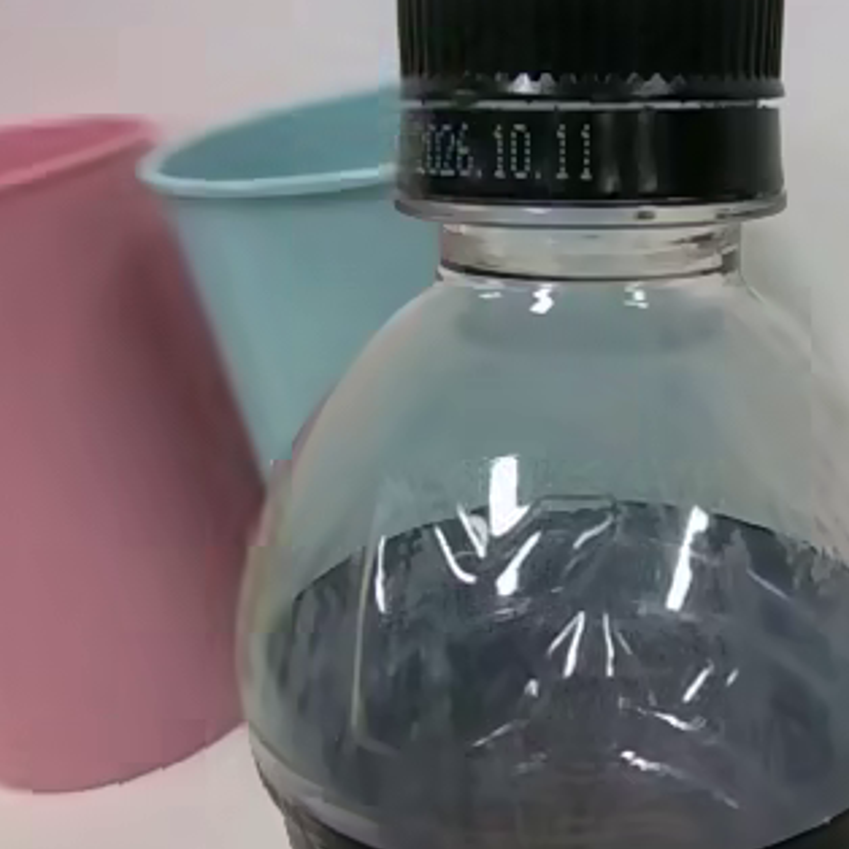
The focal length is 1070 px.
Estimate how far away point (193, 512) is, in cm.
39.7
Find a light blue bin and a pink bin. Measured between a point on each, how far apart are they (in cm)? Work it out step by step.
Light blue bin: at (290, 241), depth ≈ 26.1 cm
Pink bin: at (101, 496), depth ≈ 36.6 cm
Difference across the image ≈ 11.0 cm
Depth difference = 36.6 - 26.1 = 10.5 cm
Straight-line distance = √(difference across the image² + depth difference²) = √(11.0² + 10.5²) = 15.2 cm
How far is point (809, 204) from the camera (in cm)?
40.7
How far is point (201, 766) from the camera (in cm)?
42.3
